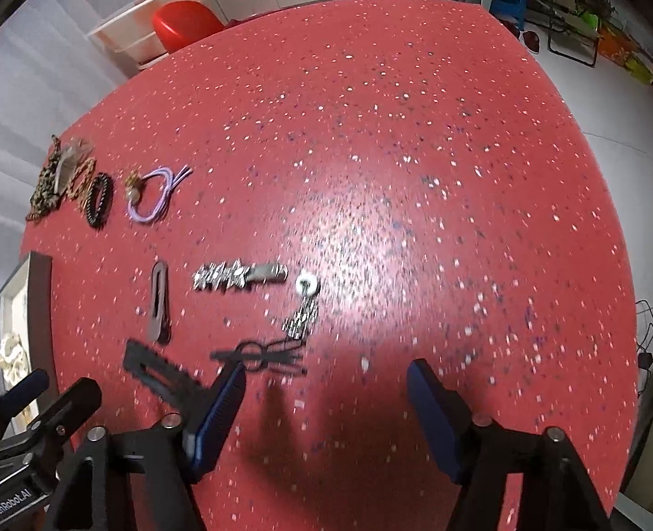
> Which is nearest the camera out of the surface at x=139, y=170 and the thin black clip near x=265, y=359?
Of the thin black clip near x=265, y=359 and the surface at x=139, y=170, the one nearer the lens is the thin black clip near x=265, y=359.
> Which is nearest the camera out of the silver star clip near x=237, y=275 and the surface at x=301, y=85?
Of the surface at x=301, y=85 and the silver star clip near x=237, y=275, the one nearer the lens is the silver star clip near x=237, y=275.
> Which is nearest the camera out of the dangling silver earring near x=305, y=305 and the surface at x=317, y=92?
Of the surface at x=317, y=92 and the dangling silver earring near x=305, y=305, the one nearer the lens is the dangling silver earring near x=305, y=305.
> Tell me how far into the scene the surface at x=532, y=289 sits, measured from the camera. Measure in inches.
The surface at x=532, y=289 has a depth from the camera of 5.2 in.
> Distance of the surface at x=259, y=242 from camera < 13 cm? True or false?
False.
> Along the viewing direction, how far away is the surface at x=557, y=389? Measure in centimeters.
The camera sees the surface at x=557, y=389 at a depth of 11.5 cm.
